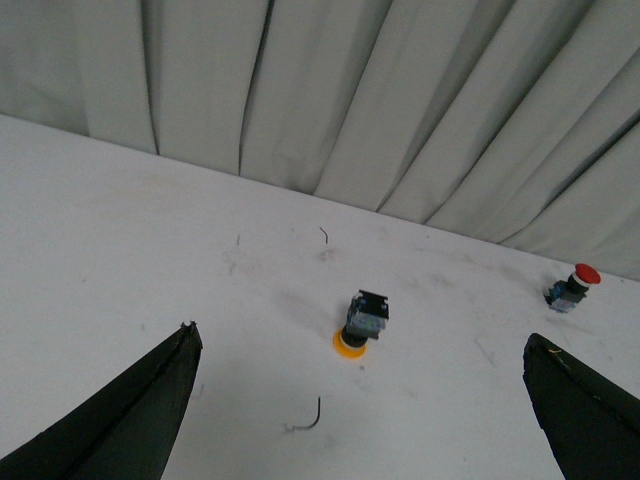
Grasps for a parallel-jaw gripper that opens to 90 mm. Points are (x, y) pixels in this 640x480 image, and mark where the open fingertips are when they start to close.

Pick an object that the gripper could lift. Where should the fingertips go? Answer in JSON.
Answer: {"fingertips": [[330, 309], [394, 335]]}

